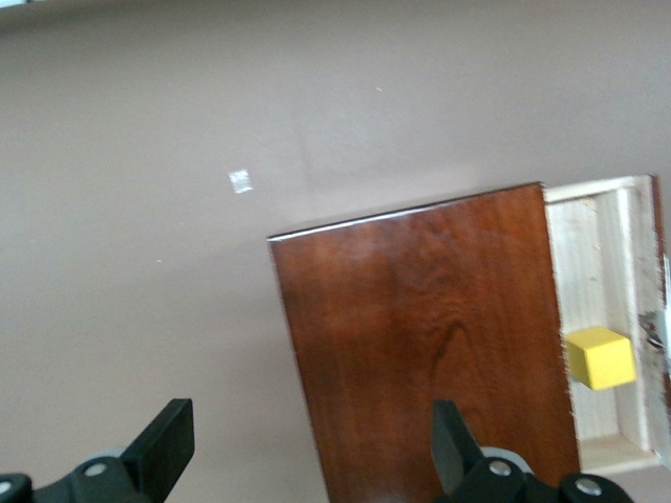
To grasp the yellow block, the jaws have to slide right.
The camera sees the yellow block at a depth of 43 centimetres.
